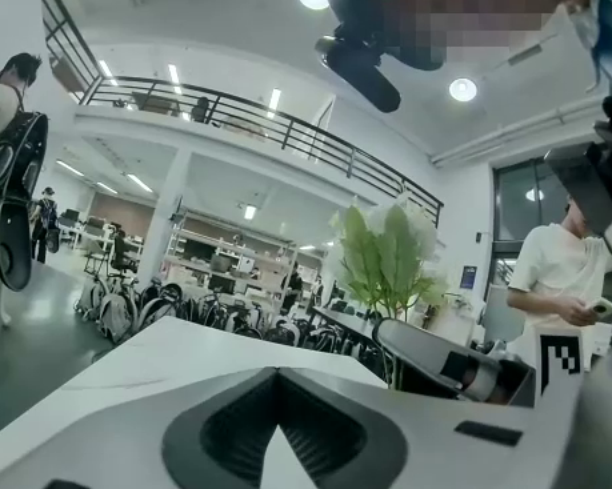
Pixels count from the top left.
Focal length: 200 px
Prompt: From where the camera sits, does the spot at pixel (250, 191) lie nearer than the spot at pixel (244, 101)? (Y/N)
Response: N

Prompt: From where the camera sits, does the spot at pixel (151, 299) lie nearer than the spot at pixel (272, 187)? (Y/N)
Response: Y

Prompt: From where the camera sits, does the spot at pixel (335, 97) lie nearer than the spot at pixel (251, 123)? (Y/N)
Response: N

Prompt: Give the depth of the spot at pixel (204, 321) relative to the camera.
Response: about 1.78 m

